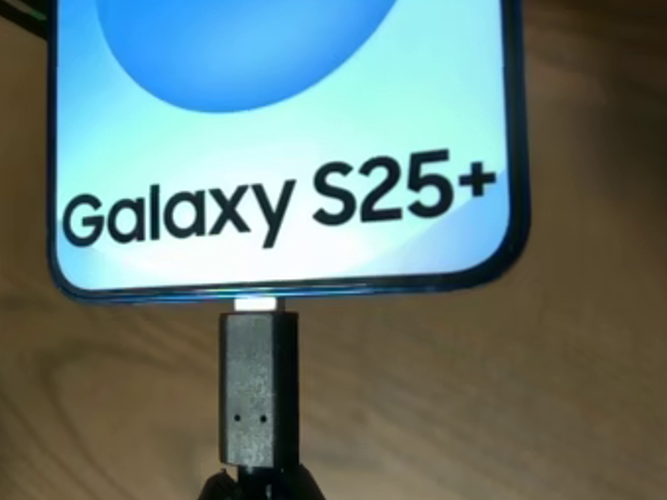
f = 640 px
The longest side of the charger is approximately 0.022 m.
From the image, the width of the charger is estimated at 0.011 m.
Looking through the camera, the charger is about 0.088 m away.
